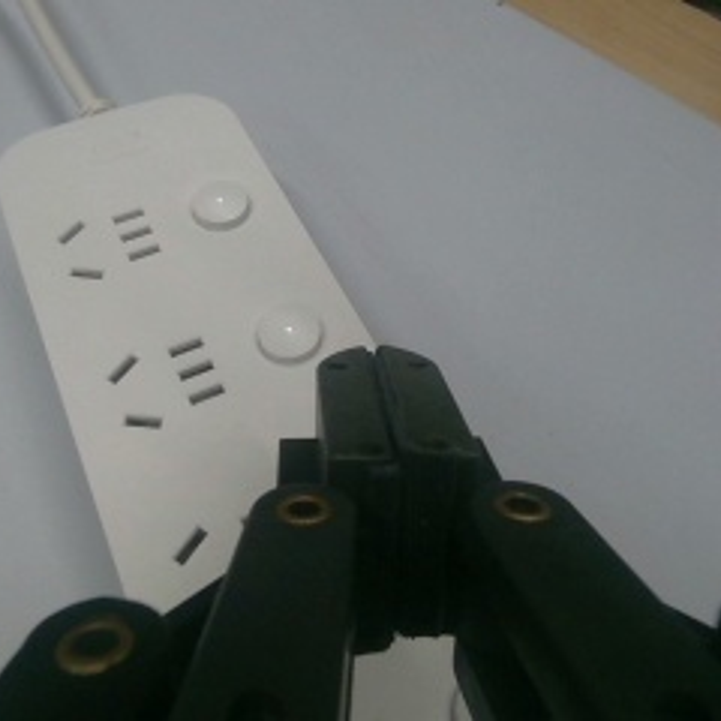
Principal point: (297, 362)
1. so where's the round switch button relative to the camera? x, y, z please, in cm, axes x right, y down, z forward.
(-0.2, -0.7, 14.3)
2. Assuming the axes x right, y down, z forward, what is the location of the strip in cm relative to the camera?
(-3.0, -0.7, 14.3)
